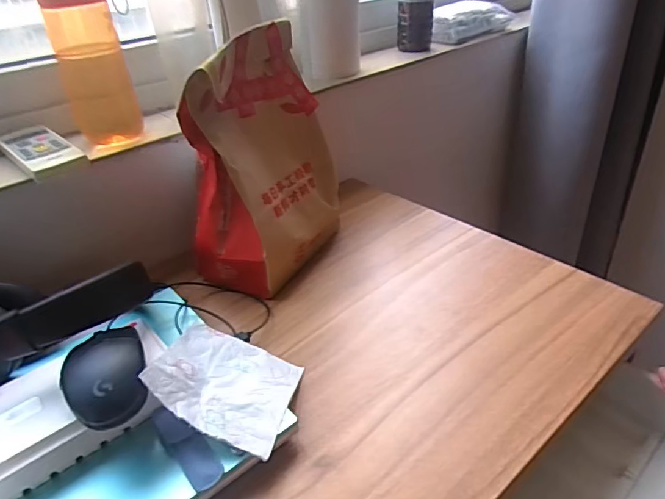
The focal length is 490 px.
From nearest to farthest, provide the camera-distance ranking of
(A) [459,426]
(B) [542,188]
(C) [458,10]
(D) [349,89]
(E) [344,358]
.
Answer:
(A) [459,426], (E) [344,358], (D) [349,89], (C) [458,10], (B) [542,188]

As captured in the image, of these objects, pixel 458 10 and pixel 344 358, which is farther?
pixel 458 10

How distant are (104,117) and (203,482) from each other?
0.429m

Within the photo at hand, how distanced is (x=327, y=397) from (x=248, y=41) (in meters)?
0.382

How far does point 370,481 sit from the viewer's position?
373 mm

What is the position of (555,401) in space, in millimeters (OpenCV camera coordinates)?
(193, 132, 420)

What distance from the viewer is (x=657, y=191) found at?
1.094m

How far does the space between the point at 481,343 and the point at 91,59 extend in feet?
1.682

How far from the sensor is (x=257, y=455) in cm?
36.8

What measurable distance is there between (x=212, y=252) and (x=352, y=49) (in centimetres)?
39.7

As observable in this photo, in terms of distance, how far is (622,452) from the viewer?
0.476 metres

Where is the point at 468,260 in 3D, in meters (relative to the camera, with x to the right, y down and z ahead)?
(0.169, 0.013, 0.605)

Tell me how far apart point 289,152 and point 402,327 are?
253 millimetres

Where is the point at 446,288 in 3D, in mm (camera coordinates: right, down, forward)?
(131, 45, 561)

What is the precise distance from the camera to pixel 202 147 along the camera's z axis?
1.711 feet

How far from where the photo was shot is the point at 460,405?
425 mm

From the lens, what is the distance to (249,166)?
0.540 meters

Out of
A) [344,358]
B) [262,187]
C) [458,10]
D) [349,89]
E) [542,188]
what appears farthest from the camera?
[542,188]

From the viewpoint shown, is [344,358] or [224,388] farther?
[344,358]

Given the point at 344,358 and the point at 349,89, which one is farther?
the point at 349,89

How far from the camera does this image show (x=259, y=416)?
1.306ft

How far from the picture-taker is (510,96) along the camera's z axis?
1.012 m

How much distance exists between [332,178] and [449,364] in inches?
11.53
